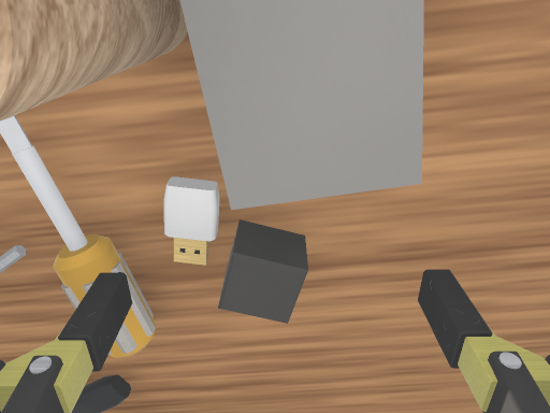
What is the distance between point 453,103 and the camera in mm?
121

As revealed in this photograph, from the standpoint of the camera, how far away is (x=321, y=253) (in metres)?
0.148

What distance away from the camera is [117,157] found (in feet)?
0.431

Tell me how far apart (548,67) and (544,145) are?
0.99 inches

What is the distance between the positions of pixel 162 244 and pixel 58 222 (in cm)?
3.6

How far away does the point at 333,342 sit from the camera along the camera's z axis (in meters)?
0.169

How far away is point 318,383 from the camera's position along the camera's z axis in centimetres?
18.1

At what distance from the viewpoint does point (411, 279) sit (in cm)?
15.2

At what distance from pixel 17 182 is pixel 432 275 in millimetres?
144

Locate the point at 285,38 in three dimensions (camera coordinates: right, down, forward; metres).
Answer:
(0.002, -0.031, 0.072)

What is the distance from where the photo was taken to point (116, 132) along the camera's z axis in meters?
0.127

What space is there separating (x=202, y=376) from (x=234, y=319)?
0.039 m

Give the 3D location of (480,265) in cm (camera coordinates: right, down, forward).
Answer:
(7.9, 2.2, 14.9)

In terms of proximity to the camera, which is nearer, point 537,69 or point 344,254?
point 537,69

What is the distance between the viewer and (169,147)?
129 mm

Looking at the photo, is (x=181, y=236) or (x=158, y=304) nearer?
(x=181, y=236)

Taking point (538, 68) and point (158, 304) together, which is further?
point (158, 304)
